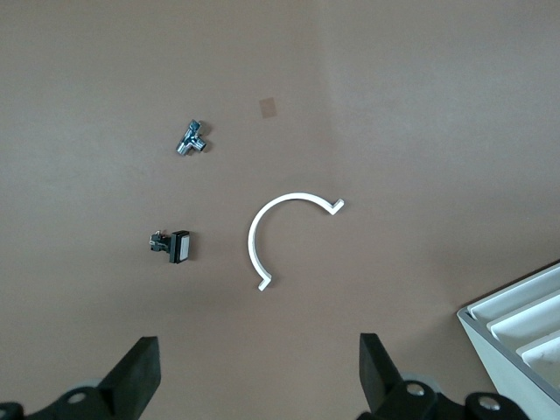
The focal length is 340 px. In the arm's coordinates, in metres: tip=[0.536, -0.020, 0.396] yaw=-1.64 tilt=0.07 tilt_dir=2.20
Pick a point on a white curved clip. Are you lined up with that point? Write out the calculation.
White curved clip: pixel (296, 196)
Spot straight below the gripper: (290, 219)
Offset right in the image ≈ 0.010 m
Offset up in the image ≈ 0.038 m
Image right, in the arm's axes = (cos(yaw), sin(yaw)) = (cos(-1.64), sin(-1.64)) = (-0.069, -0.998)
Image up, in the arm's axes = (-sin(yaw), cos(yaw)) = (0.998, -0.069)
Move = offset right × image right + offset up × image up = 0.010 × (-0.069, -0.998) + 0.038 × (0.998, -0.069) = (0.037, -0.013) m
Goal = tip + move = (0.536, -0.020) + (0.037, -0.013) = (0.573, -0.033) m
Length of the move = √(0.037² + (-0.013)²) = 0.039 m
Lined up (within 0.02 m)? 0.039 ≥ 0.02, so no
